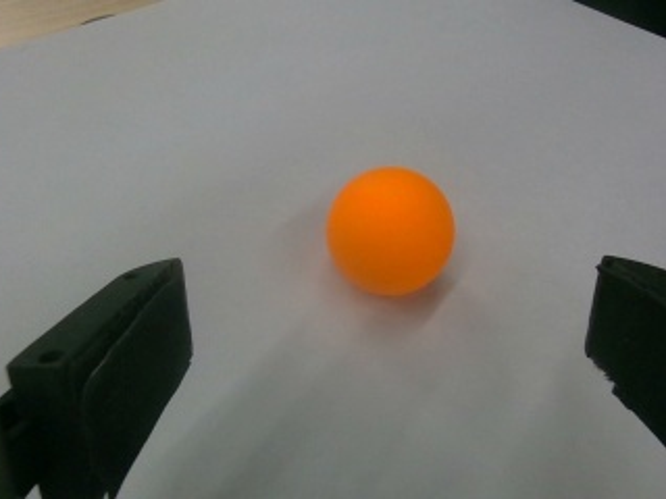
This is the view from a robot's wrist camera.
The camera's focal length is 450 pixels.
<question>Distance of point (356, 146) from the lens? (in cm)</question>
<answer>about 19.8 cm</answer>
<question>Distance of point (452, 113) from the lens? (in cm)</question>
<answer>about 21.9 cm</answer>
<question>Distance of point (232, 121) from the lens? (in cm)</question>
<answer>about 20.1 cm</answer>
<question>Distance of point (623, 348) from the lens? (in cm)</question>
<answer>about 7.0 cm</answer>
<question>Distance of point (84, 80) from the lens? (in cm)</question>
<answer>about 21.0 cm</answer>
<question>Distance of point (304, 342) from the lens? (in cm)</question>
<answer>about 14.0 cm</answer>
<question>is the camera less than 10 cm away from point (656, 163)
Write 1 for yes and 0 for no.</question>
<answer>0</answer>
